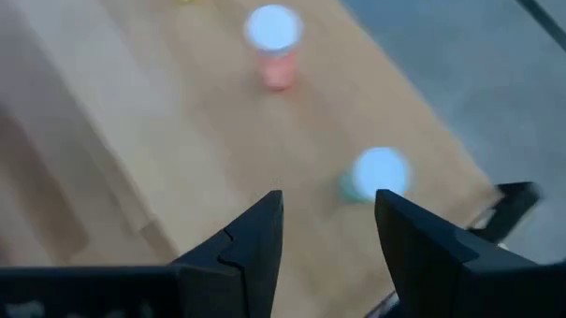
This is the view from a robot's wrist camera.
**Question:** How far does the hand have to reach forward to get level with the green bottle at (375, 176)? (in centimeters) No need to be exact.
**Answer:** Roughly 4 cm ahead of the tips.

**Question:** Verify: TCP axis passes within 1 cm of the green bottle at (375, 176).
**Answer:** no

